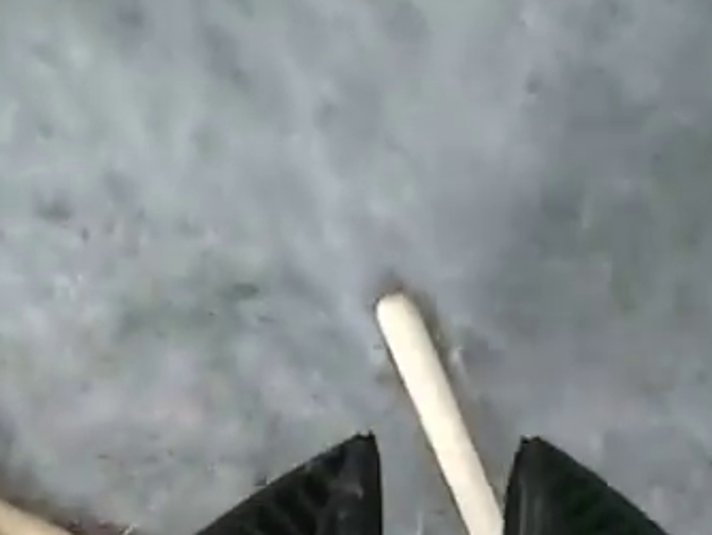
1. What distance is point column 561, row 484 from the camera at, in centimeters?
Approximately 11.7cm
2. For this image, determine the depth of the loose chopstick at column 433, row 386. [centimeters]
Approximately 14.7cm
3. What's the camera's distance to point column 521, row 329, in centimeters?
Approximately 14.3cm
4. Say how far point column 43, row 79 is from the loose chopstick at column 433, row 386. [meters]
Approximately 0.071m
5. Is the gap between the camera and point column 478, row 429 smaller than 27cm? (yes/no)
Yes
